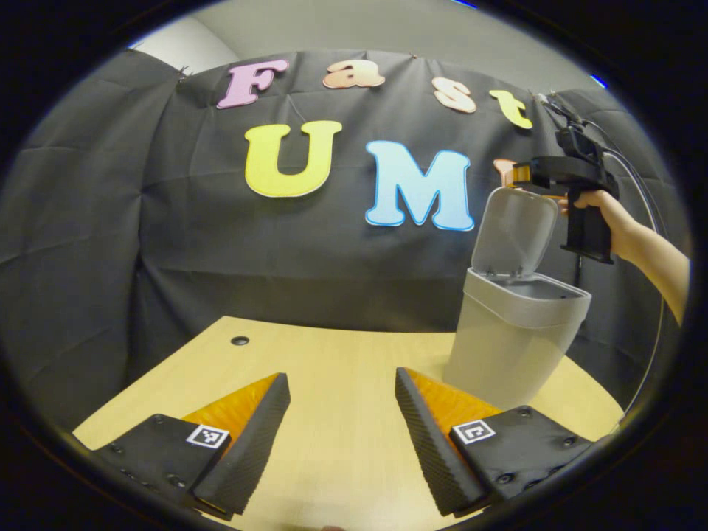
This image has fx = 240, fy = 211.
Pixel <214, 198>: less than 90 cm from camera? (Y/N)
Y
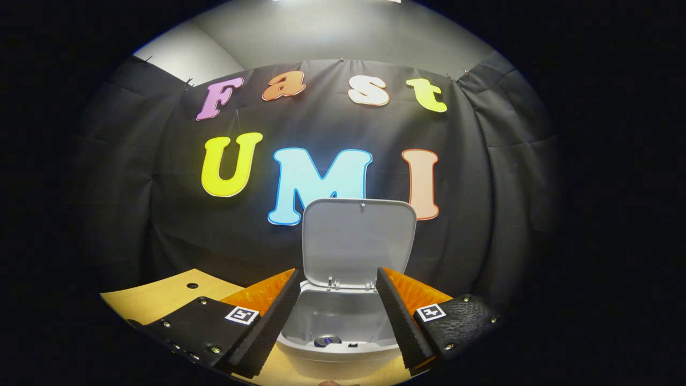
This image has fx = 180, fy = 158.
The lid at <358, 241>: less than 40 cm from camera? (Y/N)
Y
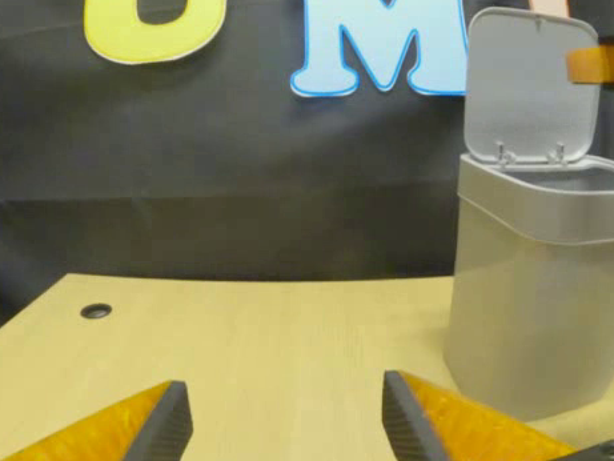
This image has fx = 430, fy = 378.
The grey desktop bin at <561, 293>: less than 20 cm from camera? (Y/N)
N
